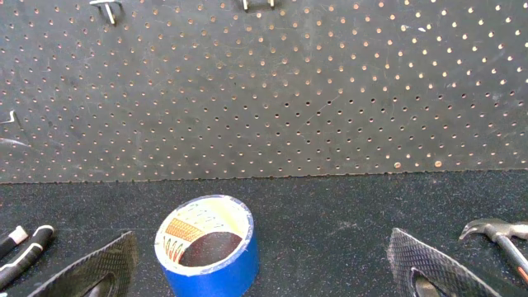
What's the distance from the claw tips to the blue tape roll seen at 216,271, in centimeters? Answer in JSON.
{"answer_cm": 12.4}
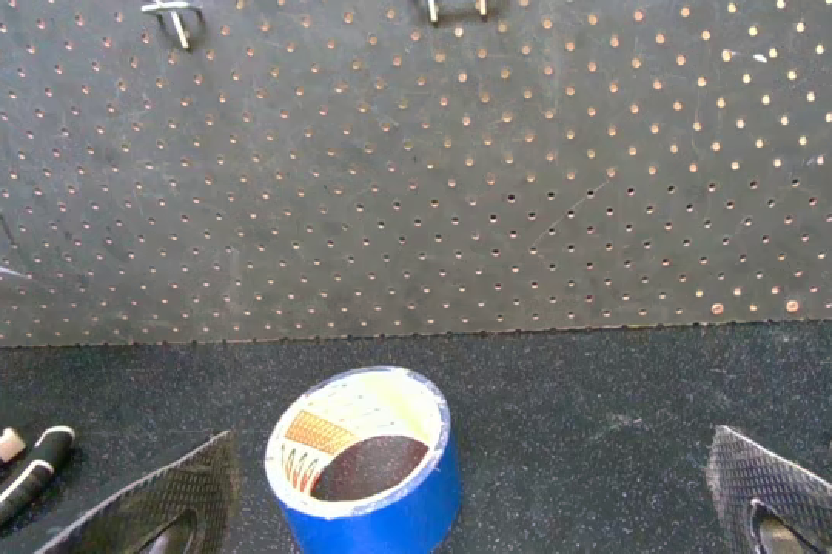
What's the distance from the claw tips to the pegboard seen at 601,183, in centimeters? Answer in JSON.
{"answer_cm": 25.9}
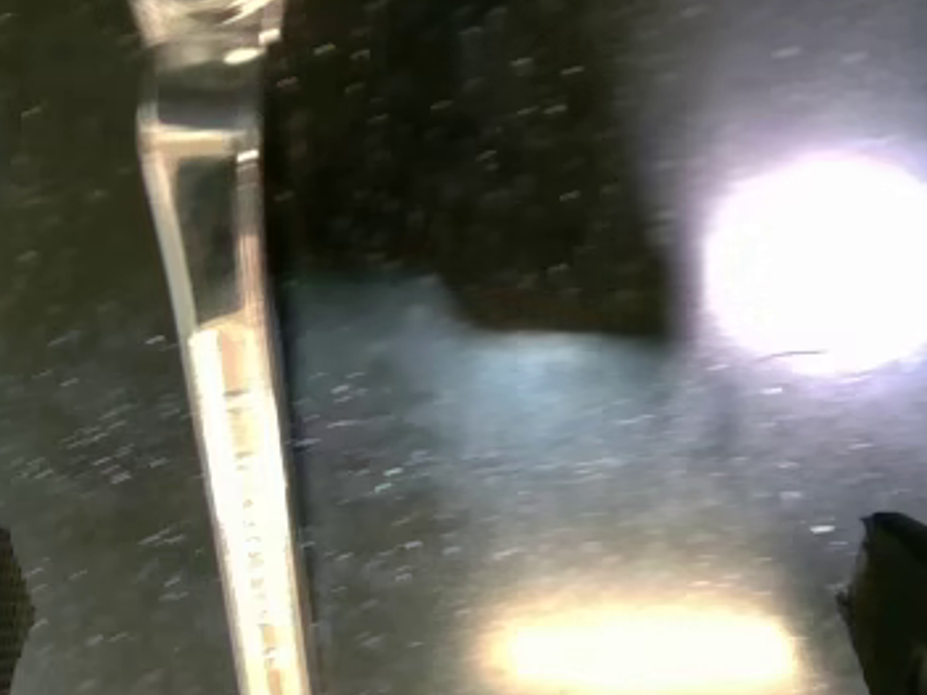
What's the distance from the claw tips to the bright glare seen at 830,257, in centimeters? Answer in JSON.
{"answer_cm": 7.5}
